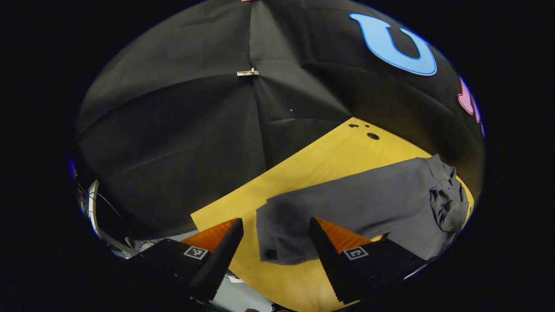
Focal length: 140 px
<question>What distance is there between the metal clip at (248, 73) and point (265, 119), in mm? A rough figure will do. Just the number.</question>
<answer>269</answer>
<question>I want to know how far the metal clip at (248, 73) is from the camera. Use mm. A rough figure will do. Just the number.</question>
<answer>494</answer>
<question>what depth is point (240, 164) at
Use mm. A rough figure will do. Just the number.</question>
<answer>685</answer>
<question>please estimate depth for point (256, 82)
Use mm. A rough figure will do. Just the number.</question>
<answer>537</answer>
<question>please estimate depth for point (194, 73)
Use mm. A rough figure will do. Just the number.</question>
<answer>379</answer>
<question>For my depth test, please say which of point (265, 119) and point (297, 238) is the farther object.</question>
<answer>point (265, 119)</answer>
<question>Tell me the distance from the camera to point (363, 100). Use mm. A rough figure will do. Just the number.</question>
<answer>472</answer>
<question>I want to know how far point (217, 124) is from the camera. Use mm. A rough figure will do. Just the number.</question>
<answer>538</answer>
